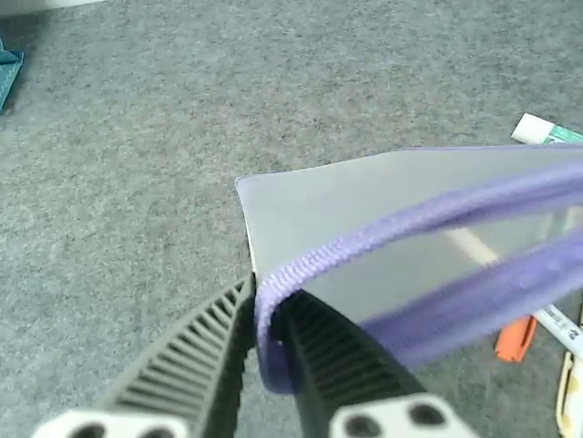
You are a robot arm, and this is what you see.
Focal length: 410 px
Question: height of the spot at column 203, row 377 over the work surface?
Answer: Its height is 170 millimetres.

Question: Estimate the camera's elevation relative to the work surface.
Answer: It's 262 millimetres up.

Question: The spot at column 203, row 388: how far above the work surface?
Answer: Its height is 173 millimetres.

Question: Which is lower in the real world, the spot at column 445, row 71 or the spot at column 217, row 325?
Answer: The spot at column 445, row 71 is lower.

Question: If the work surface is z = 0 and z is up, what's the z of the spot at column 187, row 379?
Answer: It's 171 millimetres up.

